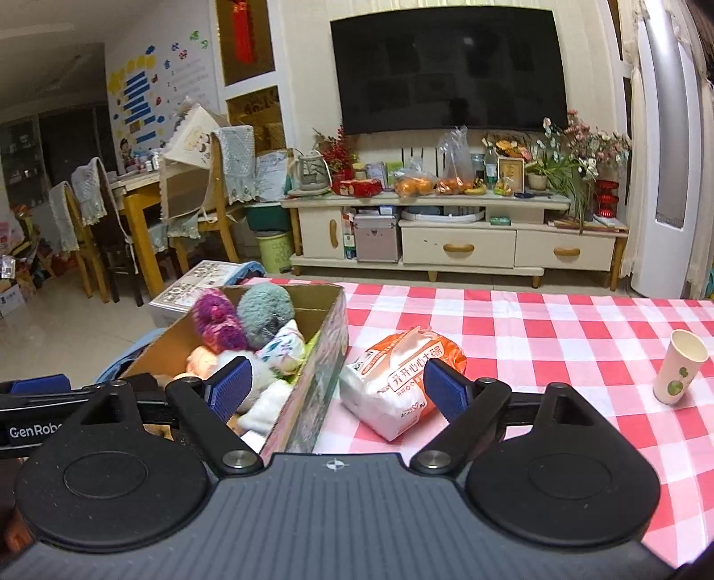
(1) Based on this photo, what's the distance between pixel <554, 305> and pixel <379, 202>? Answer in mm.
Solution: The distance separating pixel <554, 305> and pixel <379, 202> is roughly 1043 mm.
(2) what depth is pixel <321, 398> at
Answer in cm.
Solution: The camera is separated from pixel <321, 398> by 33.1 cm.
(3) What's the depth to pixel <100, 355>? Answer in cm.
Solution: Relative to the camera, pixel <100, 355> sits at a depth of 127.0 cm.
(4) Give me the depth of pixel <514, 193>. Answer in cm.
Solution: The estimated depth of pixel <514, 193> from the camera is 126.4 cm.
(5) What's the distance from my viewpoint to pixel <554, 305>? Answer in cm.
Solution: From where the picture was taken, pixel <554, 305> is about 48.8 cm away.
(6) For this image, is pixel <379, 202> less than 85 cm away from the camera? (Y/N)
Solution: N.
